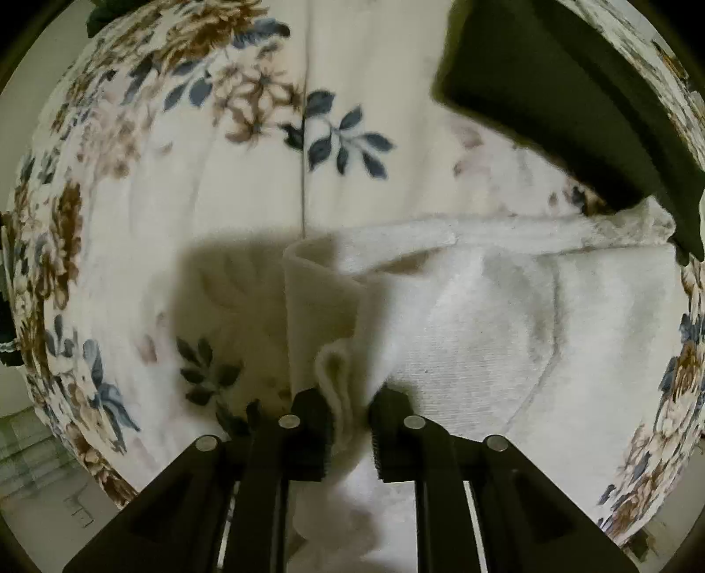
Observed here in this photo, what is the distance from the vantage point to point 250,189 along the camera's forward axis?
101 mm

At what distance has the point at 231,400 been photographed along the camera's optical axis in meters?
0.108

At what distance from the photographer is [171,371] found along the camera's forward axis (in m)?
0.106

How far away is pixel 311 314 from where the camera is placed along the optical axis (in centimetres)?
9.7

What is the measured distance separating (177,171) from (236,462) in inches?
4.71

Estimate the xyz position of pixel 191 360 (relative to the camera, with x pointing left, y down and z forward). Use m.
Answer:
(0.071, 0.028, 0.106)

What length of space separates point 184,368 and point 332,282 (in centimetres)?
8.1

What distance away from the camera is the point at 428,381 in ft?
0.324

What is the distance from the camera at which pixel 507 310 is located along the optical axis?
11.0 cm

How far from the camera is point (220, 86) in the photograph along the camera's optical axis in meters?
0.096

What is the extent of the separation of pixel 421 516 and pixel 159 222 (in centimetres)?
14.1

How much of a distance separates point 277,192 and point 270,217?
0.011 m

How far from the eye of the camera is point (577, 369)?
0.100 meters

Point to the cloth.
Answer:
(463,318)

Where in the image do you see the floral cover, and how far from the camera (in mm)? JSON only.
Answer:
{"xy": [146, 185], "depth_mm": 98}

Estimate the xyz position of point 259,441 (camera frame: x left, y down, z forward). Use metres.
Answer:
(0.024, 0.038, 0.063)
